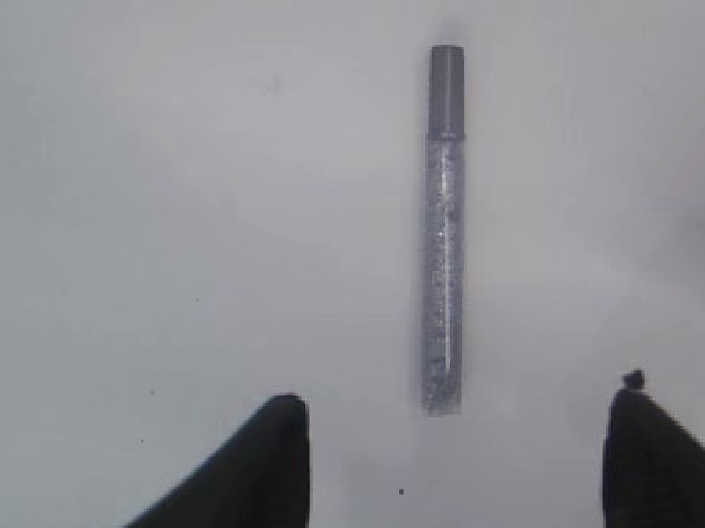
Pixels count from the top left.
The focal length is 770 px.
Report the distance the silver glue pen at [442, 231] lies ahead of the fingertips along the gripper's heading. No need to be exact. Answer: approx. 15cm
